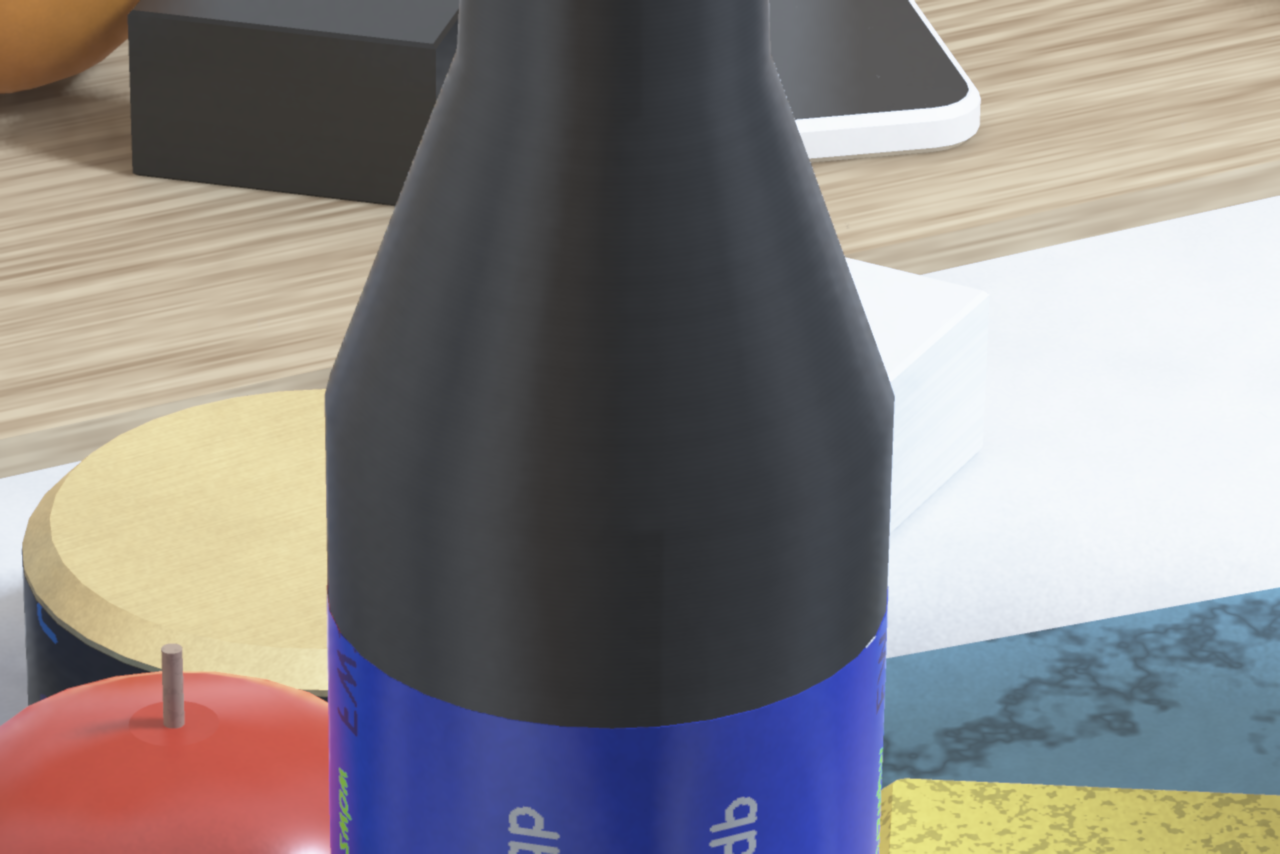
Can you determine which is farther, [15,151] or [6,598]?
[15,151]

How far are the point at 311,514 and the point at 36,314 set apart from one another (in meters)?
0.134

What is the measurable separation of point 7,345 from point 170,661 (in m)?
0.242

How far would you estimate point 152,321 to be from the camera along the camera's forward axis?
0.904 m

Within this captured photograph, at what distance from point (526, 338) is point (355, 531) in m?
0.033

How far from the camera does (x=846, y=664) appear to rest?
0.588 m

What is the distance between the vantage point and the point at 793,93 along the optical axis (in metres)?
0.967

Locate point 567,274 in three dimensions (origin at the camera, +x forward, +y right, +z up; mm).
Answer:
(562, -7, 15)

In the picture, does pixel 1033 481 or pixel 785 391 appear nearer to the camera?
pixel 785 391

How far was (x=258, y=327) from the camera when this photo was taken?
903mm

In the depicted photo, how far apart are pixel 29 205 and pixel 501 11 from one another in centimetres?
39.3

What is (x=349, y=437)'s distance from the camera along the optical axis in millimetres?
580

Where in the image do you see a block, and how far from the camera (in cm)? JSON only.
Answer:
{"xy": [287, 92], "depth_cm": 93.9}

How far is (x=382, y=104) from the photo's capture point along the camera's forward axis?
93.5 centimetres

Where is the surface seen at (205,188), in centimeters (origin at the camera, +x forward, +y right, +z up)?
(95.0, -7.3, 4.0)

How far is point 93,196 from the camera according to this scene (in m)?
0.946

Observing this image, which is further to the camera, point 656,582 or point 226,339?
point 226,339

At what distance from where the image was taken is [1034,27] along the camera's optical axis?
101.5cm
